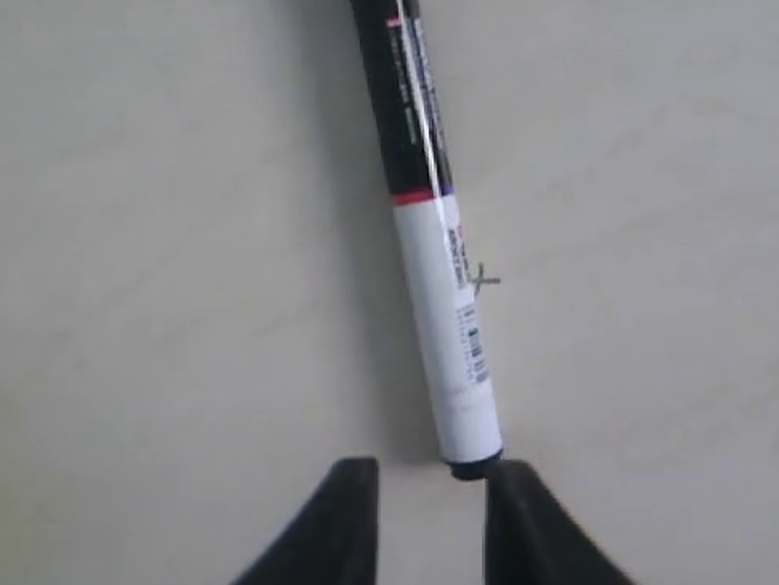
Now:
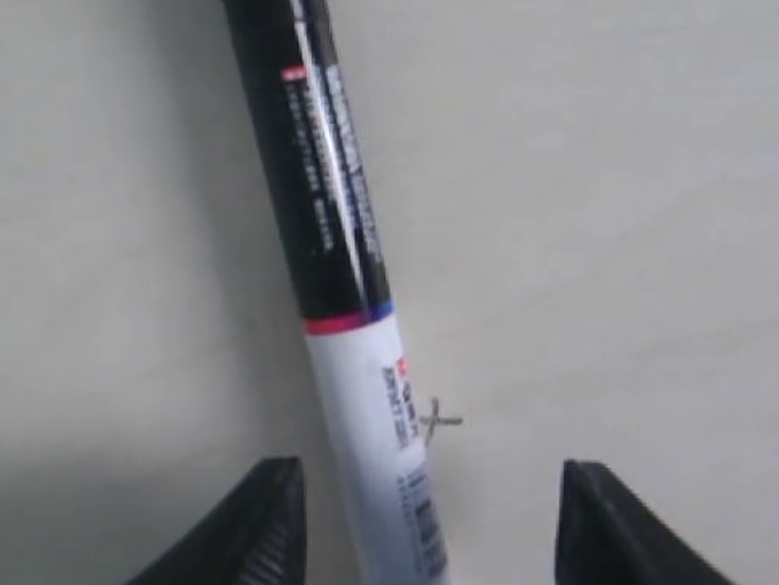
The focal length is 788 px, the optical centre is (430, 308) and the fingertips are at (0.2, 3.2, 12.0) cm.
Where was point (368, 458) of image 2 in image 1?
[435, 294]
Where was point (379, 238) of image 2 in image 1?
[445, 139]
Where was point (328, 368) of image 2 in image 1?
[408, 230]
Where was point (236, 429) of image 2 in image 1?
[340, 285]
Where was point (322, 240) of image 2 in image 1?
[409, 136]
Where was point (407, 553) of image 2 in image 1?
[461, 364]
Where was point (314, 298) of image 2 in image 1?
[399, 179]
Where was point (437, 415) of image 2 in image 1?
[482, 276]
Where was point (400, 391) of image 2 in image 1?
[459, 247]
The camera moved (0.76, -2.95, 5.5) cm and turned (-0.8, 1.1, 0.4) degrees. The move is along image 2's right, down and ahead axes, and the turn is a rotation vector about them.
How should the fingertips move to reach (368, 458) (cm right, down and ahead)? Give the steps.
Match in image 1: (435, 294)
Lens distortion: small
Without the rotation = (435, 294) rotated by (0.8, -1.1, -0.4) degrees = (420, 283)
Parallax in y = 283 - 458 = -175 px
Pixels from centre = 283 - 308 = -25 px
Depth = (focal length * move down - pixels from centre * move ahead) / parallax = (788 * (-2.95) - (-25) * 5.5) / (-175) = (-2324.6 - (-137.5)) / (-175) = -2187.1 / (-175) = 12.5 cm
Right of the camera = (x - centre x) * depth / focal length = (368 - 430) * 12.5 / 788 = -1.0 cm
Down from the camera = (y - centre y) * depth / focal length = (458 - 308) * 12.5 / 788 = 2.4 cm
From the fingertips = (right, down, depth) - fingertips = (-1.0, 2.4, 12.5) - (0.2, 3.2, 12.0) = (-1.2, -0.8, 0.5) cm
If I closed now, would that point be between the fingertips? maybe
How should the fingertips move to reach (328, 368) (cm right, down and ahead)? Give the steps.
Match in image 1: (408, 230)
Lens distortion: small
Without the rotation = (408, 230) rotated by (0.8, -1.1, -0.4) degrees = (392, 219)
Parallax in y = 219 - 368 = -149 px
Pixels from centre = 219 - 308 = -89 px
Depth = (focal length * move down - pixels from centre * move ahead) / parallax = (788 * (-2.95) - (-89) * 5.5) / (-149) = (-2324.6 - (-489.5)) / (-149) = -1835.1 / (-149) = 12.3 cm
Right of the camera = (x - centre x) * depth / focal length = (328 - 430) * 12.3 / 788 = -1.6 cm
Down from the camera = (y - centre y) * depth / focal length = (368 - 308) * 12.3 / 788 = 0.9 cm
From the fingertips = (right, down, depth) - fingertips = (-1.6, 0.9, 12.3) - (0.2, 3.2, 12.0) = (-1.8, -2.3, 0.3) cm
If I closed now, would that point be between the fingertips? no
